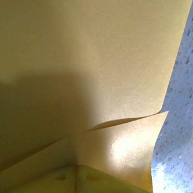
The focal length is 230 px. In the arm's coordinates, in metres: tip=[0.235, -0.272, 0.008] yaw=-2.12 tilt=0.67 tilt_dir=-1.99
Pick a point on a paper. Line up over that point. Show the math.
Paper: at (49, 31)
Spot straight below the gripper: (72, 175)
Offset right in the image ≈ -0.009 m
Offset up in the image ≈ 0.059 m
Image right, in the arm's axes = (cos(yaw), sin(yaw)) = (cos(-2.12), sin(-2.12)) = (-0.522, -0.853)
Image up, in the arm's axes = (-sin(yaw), cos(yaw)) = (0.853, -0.522)
Move = offset right × image right + offset up × image up = -0.009 × (-0.522, -0.853) + 0.059 × (0.853, -0.522) = (0.055, -0.023) m
Goal = tip + move = (0.235, -0.272) + (0.055, -0.023) = (0.290, -0.295) m
Distance to move = √(0.055² + (-0.023)²) = 0.060 m
Already lined up (within 0.02 m)? 0.060 ≥ 0.02, so no
